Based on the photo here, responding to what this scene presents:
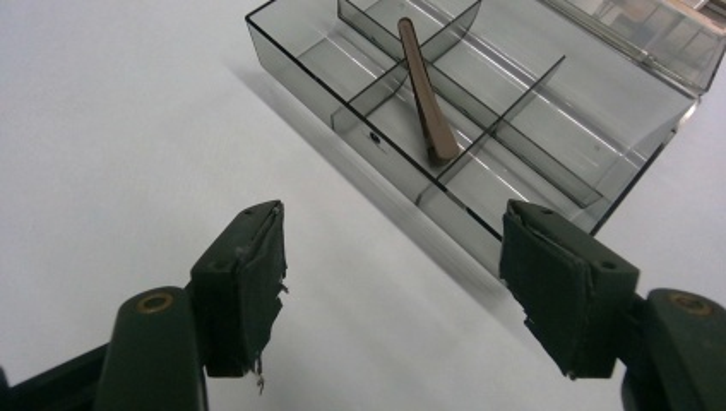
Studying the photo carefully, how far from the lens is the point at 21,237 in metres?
0.181

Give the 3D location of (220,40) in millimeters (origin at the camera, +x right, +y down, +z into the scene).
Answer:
(-89, -103, 231)

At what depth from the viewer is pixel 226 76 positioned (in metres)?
0.221

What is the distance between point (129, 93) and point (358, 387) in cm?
20.4

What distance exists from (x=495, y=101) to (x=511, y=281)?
0.154 metres

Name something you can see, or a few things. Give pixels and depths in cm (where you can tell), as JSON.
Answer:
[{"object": "smoky clear organizer box", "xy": [548, 103]}, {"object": "brown clip", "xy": [423, 95], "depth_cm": 19.4}]

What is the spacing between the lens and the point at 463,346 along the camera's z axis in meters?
0.168

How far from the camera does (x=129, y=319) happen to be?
6.2 centimetres

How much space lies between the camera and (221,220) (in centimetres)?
18.8

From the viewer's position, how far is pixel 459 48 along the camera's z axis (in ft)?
0.760

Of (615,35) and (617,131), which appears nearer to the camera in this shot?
(615,35)

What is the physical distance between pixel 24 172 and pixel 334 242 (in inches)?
6.59

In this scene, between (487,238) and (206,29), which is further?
(206,29)

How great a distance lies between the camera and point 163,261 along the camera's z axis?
0.587 feet

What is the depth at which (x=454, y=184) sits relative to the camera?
197 millimetres

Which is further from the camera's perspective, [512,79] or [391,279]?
[512,79]

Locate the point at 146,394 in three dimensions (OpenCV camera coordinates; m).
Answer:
(-0.029, 0.025, 0.049)
